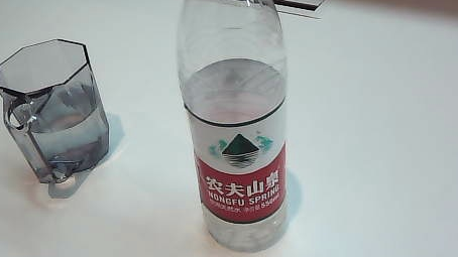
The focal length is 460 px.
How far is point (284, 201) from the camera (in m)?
0.325
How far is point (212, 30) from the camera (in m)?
0.225
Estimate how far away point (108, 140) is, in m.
0.447
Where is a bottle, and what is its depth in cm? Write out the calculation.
Position in the image: (235, 96)
Edge pixels: (180, 84), (287, 77)
Span in the image = √((287 − 180)² + (84 − 77)²) = 107 px
Actual span ≈ 5.8 cm
Distance from the camera = focal length × actual span ÷ span in the image = 460 × 5.8 ÷ 107 = 24.9 cm
